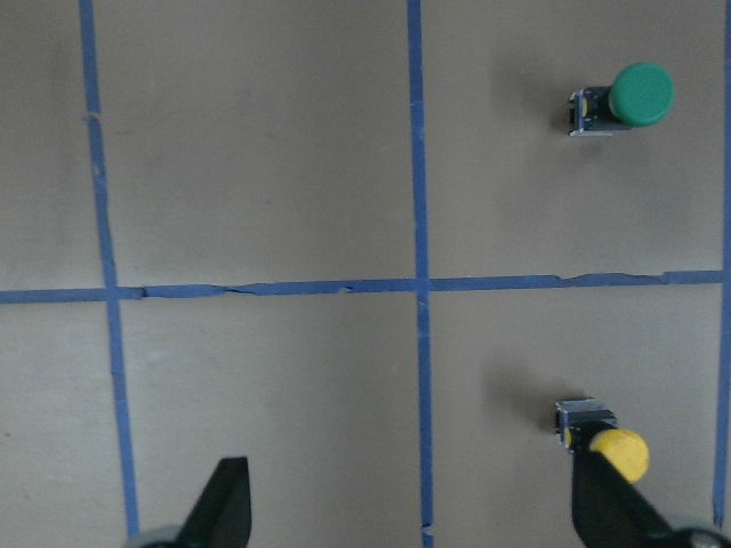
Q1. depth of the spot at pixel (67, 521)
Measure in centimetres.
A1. Roughly 43.0 cm from the viewpoint.

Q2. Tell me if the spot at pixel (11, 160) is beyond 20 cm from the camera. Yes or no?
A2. yes

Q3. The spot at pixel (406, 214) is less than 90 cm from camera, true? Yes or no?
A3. yes

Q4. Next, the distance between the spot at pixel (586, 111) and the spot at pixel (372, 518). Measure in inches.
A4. That's roughly 13.8 in.

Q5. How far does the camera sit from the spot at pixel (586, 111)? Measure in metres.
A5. Looks like 0.362 m.

